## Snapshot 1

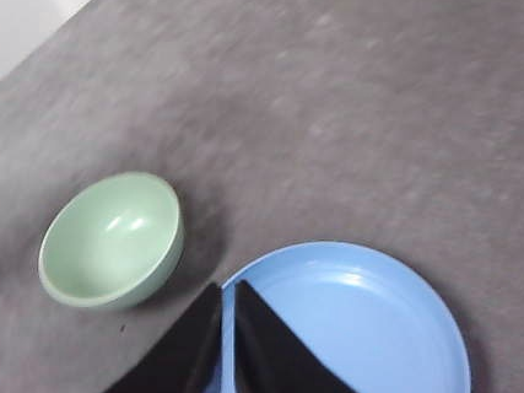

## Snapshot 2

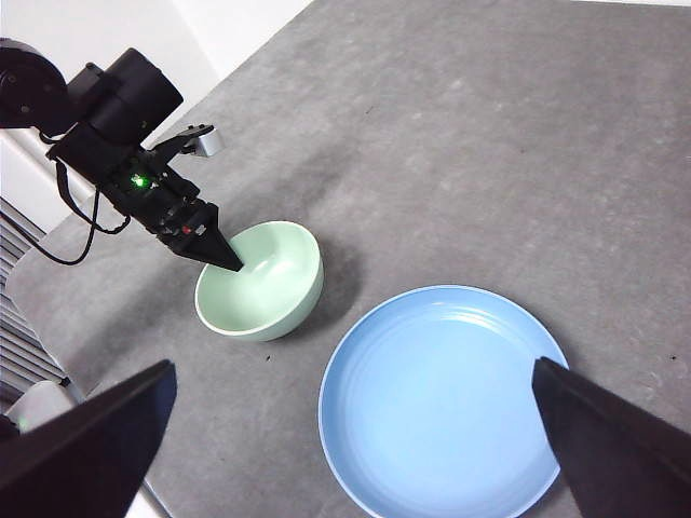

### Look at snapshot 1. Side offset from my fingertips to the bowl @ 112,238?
left 0.111 metres

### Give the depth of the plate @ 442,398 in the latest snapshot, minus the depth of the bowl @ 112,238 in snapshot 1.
-0.147 metres

